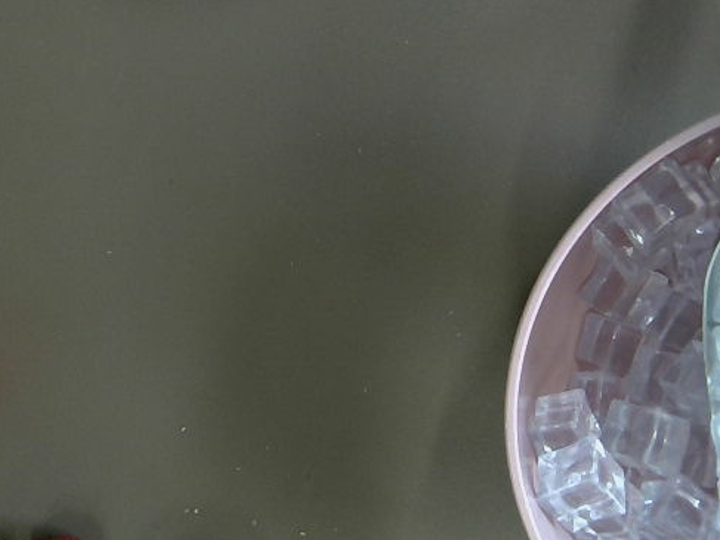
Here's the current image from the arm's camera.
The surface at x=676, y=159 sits 22.5 cm from the camera.
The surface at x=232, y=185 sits 31.5 cm from the camera.
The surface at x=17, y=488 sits 33.3 cm from the camera.
